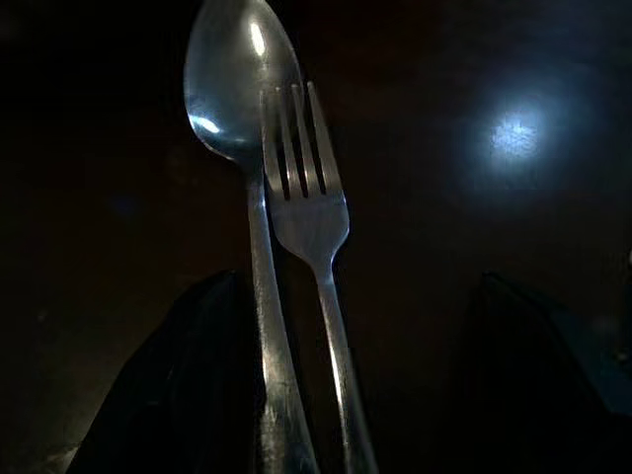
Is pixel (513, 20) or is pixel (90, 344) the farther one from the camera?
Options: pixel (513, 20) | pixel (90, 344)
-> pixel (513, 20)
Please report the distance between the lens and pixel (264, 54).
Options: 0.122 m | 0.250 m
-> 0.122 m
depth of pixel (291, 268)
Options: 0.106 m | 0.021 m | 0.036 m | 0.061 m
-> 0.106 m
Can you estimate how far pixel (429, 385) is from pixel (90, 344)?
Options: 0.191 m | 0.127 m | 0.084 m | 0.056 m
-> 0.084 m
which is deeper pixel (355, 403) or pixel (569, 261)
Options: pixel (355, 403) | pixel (569, 261)
-> pixel (569, 261)
